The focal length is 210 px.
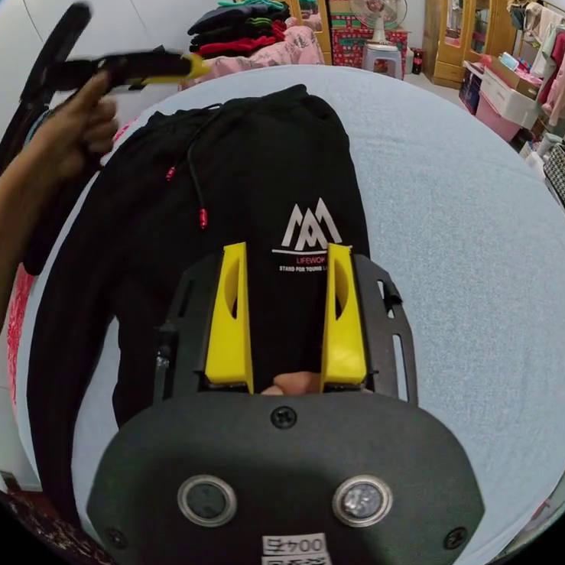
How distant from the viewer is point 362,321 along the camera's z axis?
0.252 feet

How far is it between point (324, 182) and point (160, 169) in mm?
178

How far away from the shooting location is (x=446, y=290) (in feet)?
0.375

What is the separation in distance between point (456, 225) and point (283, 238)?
13.0 cm

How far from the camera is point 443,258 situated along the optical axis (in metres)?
0.120

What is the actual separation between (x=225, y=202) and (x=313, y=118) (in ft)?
0.411

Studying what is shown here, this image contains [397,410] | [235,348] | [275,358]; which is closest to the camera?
[397,410]

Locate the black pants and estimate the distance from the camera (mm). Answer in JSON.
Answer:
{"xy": [241, 167], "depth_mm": 168}

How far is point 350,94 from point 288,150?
14.3 centimetres

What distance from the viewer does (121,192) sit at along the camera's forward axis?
0.609 ft

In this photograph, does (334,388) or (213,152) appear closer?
(334,388)

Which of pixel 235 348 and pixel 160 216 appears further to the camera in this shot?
pixel 160 216

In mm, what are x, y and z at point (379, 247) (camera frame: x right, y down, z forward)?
(65, -22, 132)

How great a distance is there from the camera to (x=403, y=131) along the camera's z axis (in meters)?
0.157

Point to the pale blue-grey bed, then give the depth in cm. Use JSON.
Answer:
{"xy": [456, 227], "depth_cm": 12.3}

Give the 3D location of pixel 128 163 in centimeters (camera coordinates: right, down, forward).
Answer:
(-20.3, -14.8, 20.6)

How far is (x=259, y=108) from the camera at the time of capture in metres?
0.192

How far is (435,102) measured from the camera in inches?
6.37

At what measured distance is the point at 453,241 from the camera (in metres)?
0.121
